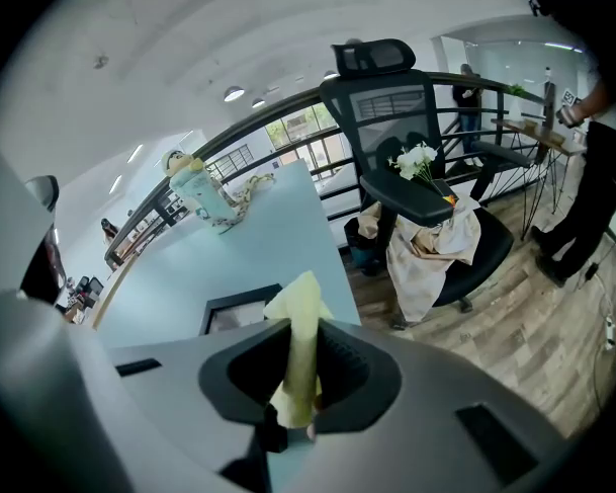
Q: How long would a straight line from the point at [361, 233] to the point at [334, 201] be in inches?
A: 24.6 inches.
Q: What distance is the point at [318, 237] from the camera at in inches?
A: 8.5 inches.
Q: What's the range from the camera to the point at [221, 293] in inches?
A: 8.0 inches.
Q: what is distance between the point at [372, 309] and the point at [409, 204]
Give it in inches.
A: 29.6 inches.
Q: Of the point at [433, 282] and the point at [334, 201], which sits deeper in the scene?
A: The point at [334, 201].
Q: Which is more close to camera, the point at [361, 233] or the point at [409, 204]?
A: The point at [409, 204].
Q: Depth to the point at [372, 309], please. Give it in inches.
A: 32.0 inches.
